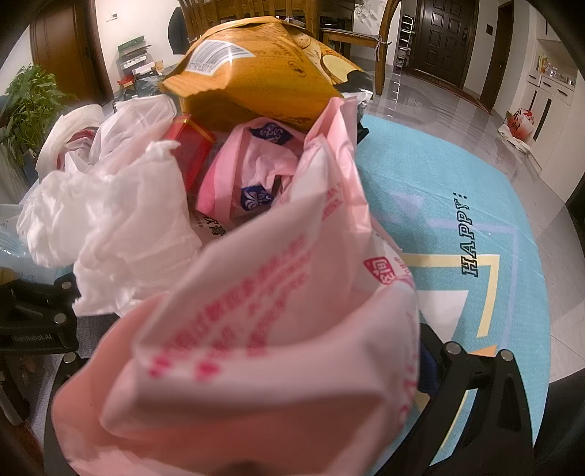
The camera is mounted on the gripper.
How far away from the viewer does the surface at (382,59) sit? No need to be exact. That's 105 centimeters.
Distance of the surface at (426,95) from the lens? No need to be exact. Maybe 145 centimeters.
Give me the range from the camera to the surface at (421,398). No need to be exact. Close to 7 centimeters.
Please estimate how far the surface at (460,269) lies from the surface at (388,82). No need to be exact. The distance is about 212 centimeters.
